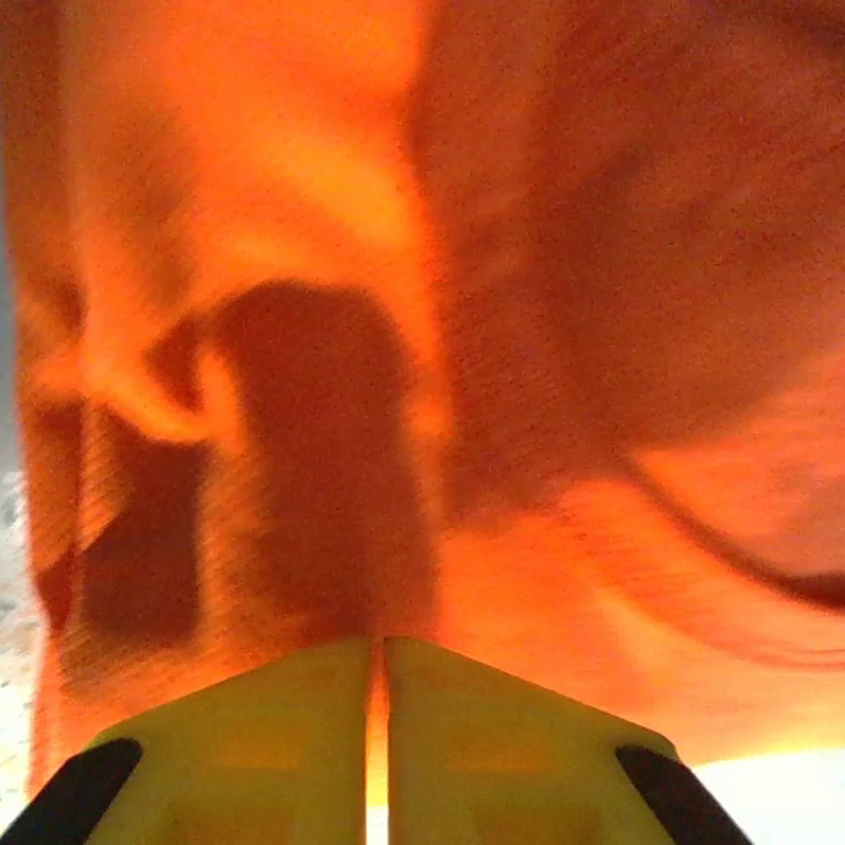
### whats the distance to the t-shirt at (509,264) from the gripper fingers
5.8 cm.

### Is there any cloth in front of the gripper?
Yes, there is.

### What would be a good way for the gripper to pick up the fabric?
Pinch a raised fold gently.

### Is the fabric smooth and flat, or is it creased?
The fabric is creased, with visible folds.

